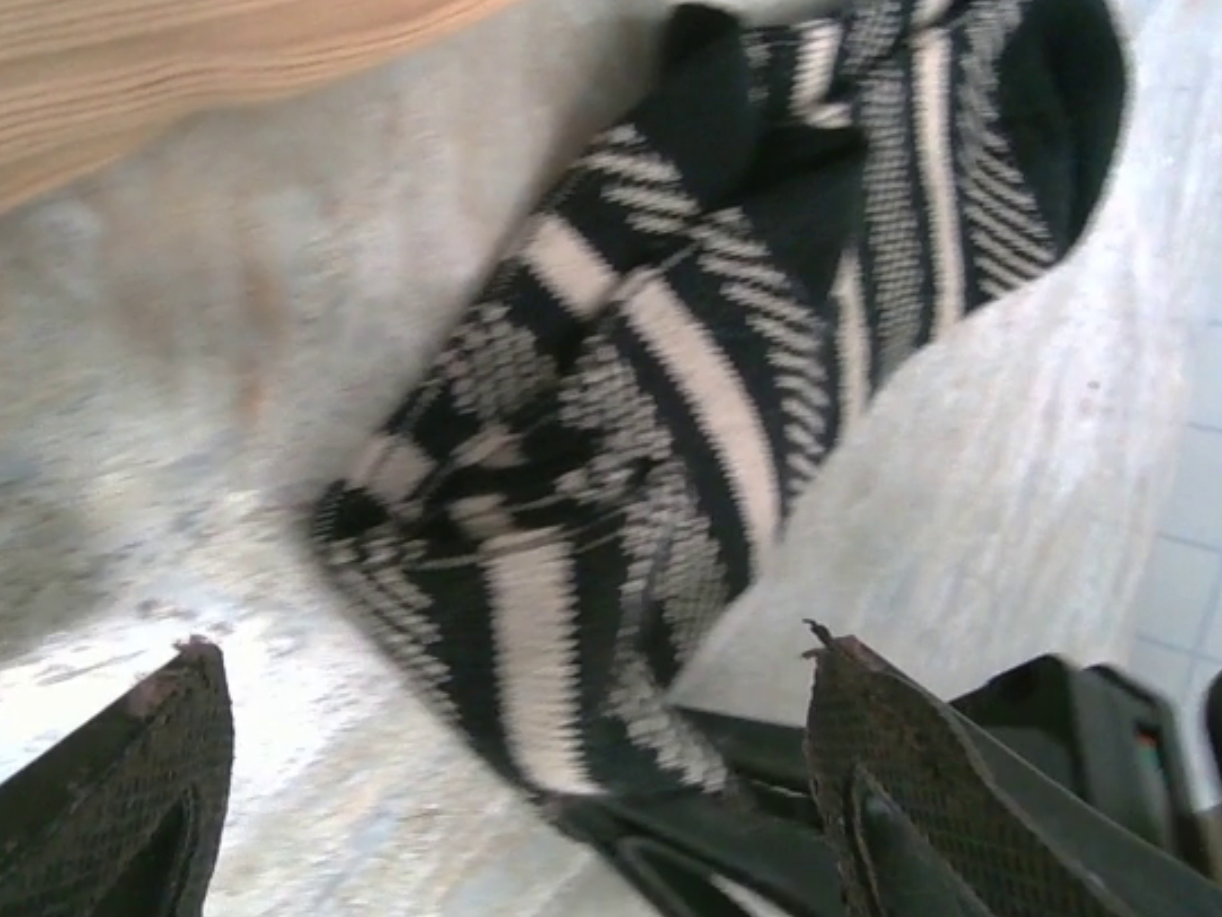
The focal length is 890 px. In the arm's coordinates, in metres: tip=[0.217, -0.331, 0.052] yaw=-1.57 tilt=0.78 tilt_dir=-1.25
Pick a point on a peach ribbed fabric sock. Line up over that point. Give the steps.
Peach ribbed fabric sock: at (86, 23)
Spot straight below the gripper: (356, 588)
Error right in the image ≈ -0.026 m
Error up in the image ≈ 0.069 m
Image right, in the arm's axes = (cos(yaw), sin(yaw)) = (cos(-1.57), sin(-1.57)) = (0.001, -1.000)
Image up, in the arm's axes = (-sin(yaw), cos(yaw)) = (1.000, 0.001)
Move = error right * image right + error up * image up = -0.026 * (0.001, -1.000) + 0.069 * (1.000, 0.001) = (0.069, 0.026) m
Target = tip + move = (0.217, -0.331) + (0.069, 0.026) = (0.286, -0.305) m
Distance to move = sqrt(0.069^2 + 0.026^2) = 0.074 m
Lined up already (within 0.02 m)? 0.074 >= 0.02, so no
